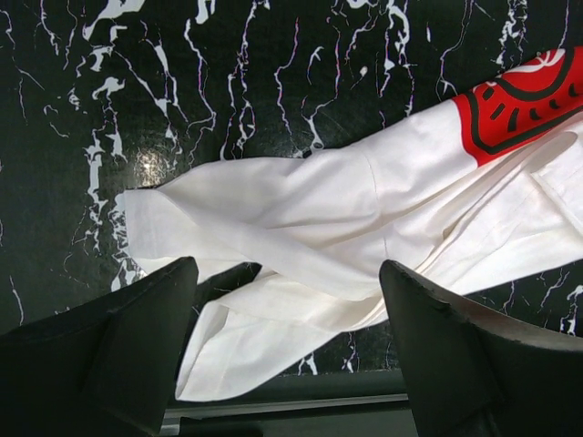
For this image, is pixel (454,368) less than 6.2 cm away from the camera? (Y/N)
N
Find the distance between pixel (473,355) and pixel (486,350).
approx. 0.6 cm
Quick one: depth of pixel (50,330)?
approx. 7.0 cm
